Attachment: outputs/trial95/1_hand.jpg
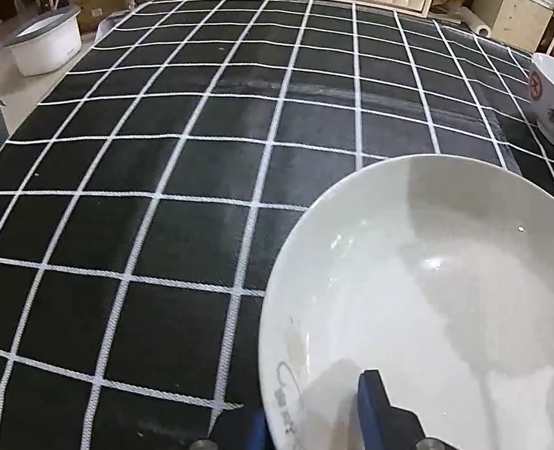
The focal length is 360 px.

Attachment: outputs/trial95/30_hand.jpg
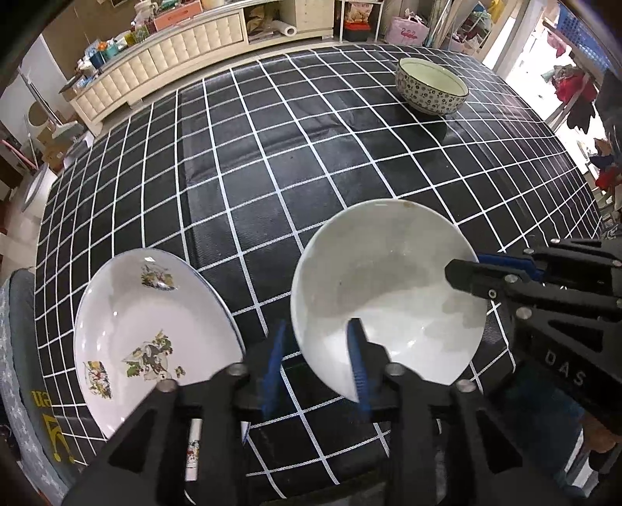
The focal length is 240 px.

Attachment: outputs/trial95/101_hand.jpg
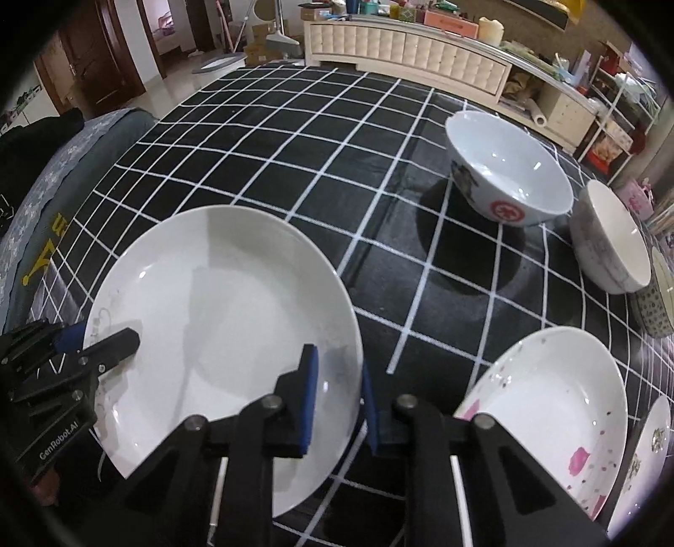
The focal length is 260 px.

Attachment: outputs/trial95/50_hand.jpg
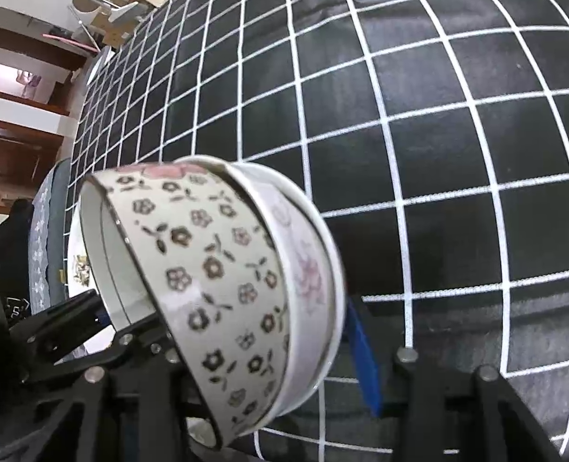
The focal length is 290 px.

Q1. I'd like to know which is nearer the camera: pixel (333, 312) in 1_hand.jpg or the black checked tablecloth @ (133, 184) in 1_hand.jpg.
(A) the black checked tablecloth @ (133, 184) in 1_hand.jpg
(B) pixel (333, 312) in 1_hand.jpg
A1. (B)

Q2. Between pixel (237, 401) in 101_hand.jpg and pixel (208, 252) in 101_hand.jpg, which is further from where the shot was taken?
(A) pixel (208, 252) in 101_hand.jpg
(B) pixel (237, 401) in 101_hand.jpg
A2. (A)

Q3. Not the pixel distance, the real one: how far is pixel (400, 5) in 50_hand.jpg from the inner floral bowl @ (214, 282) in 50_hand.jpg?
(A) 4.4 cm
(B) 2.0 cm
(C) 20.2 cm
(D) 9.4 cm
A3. (C)

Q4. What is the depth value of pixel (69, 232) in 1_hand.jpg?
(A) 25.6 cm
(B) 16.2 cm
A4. (B)

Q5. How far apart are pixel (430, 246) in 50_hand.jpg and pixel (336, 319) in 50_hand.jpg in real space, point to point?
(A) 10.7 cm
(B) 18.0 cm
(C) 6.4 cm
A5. (C)

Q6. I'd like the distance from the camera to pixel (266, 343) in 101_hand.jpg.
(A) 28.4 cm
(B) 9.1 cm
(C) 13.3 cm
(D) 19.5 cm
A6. (C)

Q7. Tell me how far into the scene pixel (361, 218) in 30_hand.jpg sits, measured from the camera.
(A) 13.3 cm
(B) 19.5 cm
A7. (A)

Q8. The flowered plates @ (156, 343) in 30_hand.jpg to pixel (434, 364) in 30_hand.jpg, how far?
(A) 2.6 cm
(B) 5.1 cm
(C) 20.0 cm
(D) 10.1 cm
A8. (C)

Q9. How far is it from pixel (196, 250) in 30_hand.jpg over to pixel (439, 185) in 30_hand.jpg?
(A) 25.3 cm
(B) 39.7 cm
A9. (A)

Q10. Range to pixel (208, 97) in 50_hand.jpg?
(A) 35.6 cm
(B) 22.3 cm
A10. (B)

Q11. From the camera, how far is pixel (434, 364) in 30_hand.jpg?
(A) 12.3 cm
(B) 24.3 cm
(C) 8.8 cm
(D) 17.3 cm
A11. (A)

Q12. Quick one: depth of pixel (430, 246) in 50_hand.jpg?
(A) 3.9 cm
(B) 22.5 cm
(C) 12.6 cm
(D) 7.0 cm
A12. (C)

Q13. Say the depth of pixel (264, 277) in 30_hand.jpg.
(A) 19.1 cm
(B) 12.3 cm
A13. (A)

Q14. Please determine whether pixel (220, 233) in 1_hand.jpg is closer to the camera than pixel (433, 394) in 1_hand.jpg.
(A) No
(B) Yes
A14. (A)

